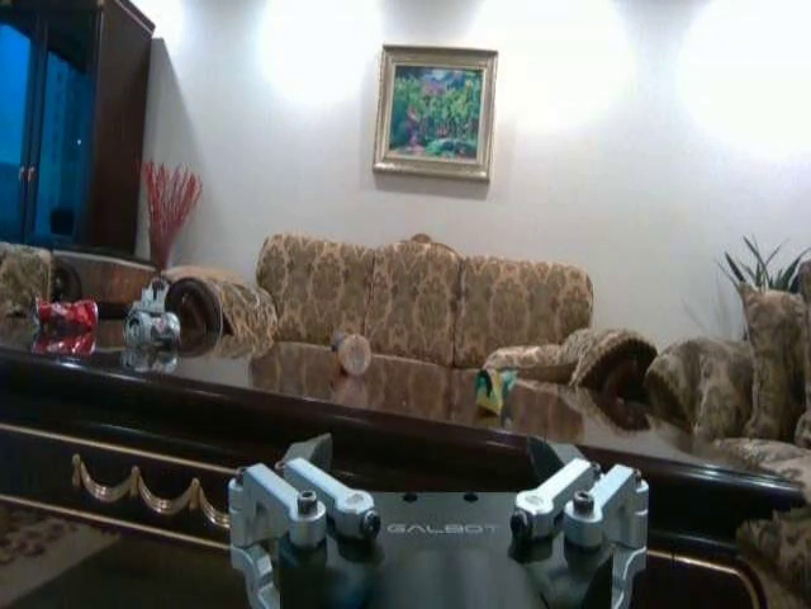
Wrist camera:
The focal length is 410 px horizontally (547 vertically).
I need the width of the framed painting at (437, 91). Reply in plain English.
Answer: 0.77 m wide.
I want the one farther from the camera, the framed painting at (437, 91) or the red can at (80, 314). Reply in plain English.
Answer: The more distant is the framed painting.
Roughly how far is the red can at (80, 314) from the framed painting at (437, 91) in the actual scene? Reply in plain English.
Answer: I get 2.24 m.
